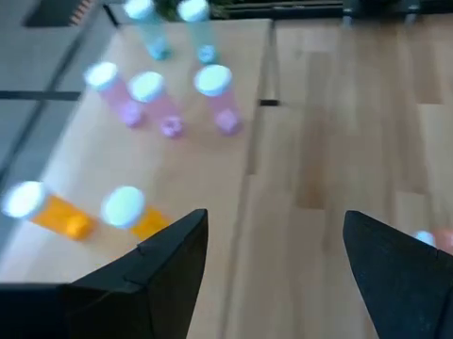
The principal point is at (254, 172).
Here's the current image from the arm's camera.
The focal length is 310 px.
how far away is the pink bottle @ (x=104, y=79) from the gripper's fingertips in x, y and z? use millimetres and camera axes x right, y down, z forward, measuring from the fingertips.
(-136, -97, 147)
